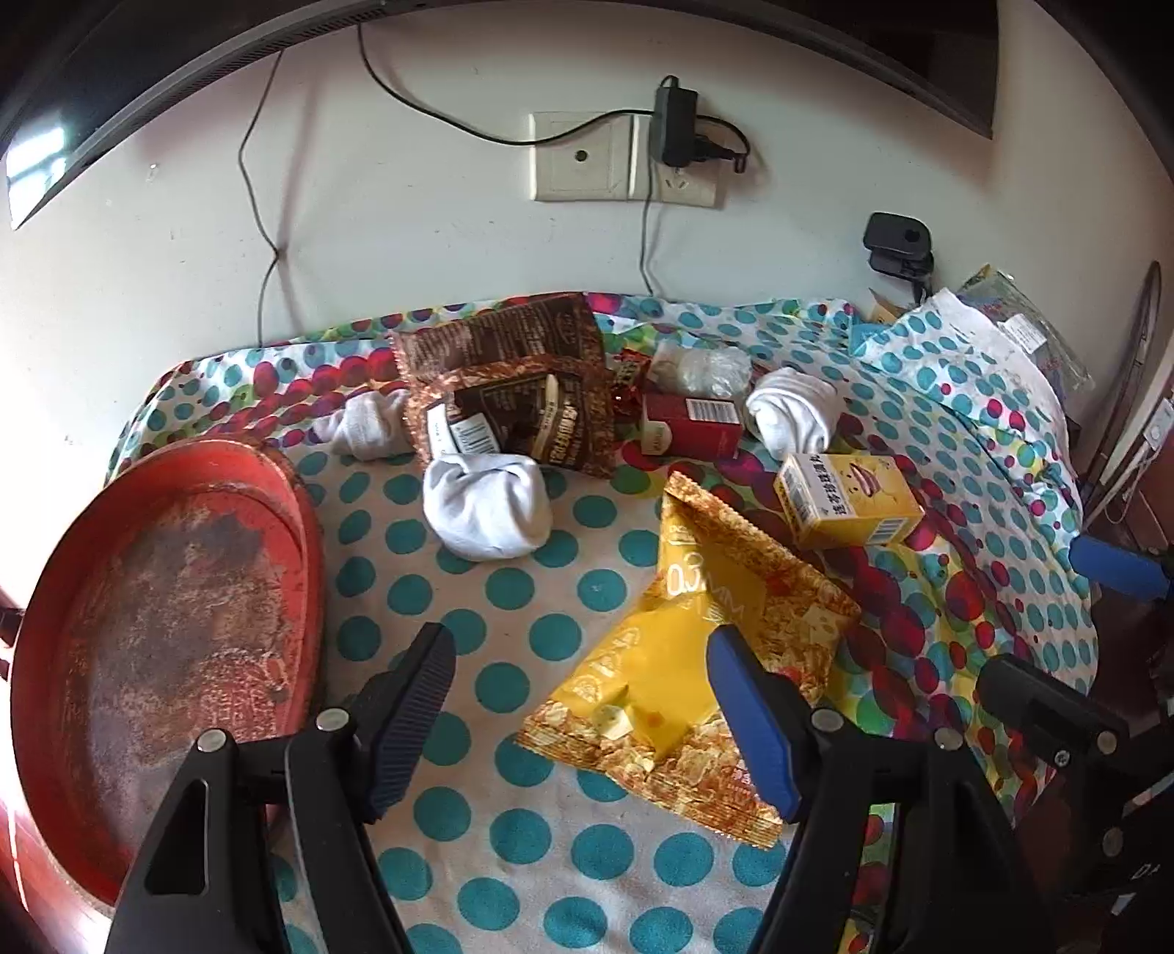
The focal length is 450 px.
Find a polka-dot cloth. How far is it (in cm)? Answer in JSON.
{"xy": [507, 849], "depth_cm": 13.9}
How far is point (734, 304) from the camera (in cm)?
44.1
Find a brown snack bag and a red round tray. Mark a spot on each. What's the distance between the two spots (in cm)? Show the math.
Brown snack bag: at (515, 379), depth ≈ 22.6 cm
Red round tray: at (202, 538), depth ≈ 22.9 cm
Offset across the image ≈ 24.4 cm
Depth offset = 22.9 − 22.6 = 0.3 cm
Straight-line distance = √(offset across the image² + depth offset²) = √(24.4² + 0.3²) = 24.4 cm
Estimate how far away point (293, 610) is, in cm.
20.3
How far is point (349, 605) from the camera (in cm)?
20.9
